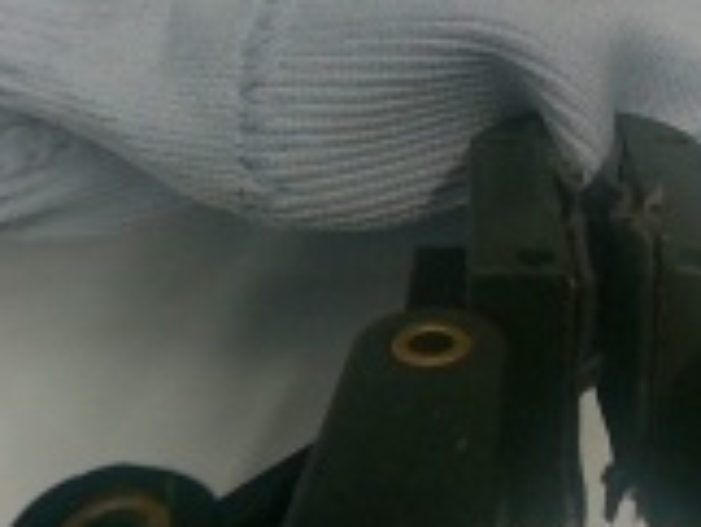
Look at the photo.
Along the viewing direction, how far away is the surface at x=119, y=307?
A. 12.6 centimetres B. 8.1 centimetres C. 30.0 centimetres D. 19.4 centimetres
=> D
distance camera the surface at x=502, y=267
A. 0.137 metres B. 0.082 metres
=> B
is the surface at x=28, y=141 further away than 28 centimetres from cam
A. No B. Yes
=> A
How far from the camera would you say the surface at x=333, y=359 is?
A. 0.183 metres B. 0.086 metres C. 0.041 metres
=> A
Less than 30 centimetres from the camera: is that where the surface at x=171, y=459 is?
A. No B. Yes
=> B
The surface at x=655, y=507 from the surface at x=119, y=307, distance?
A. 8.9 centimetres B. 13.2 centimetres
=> B
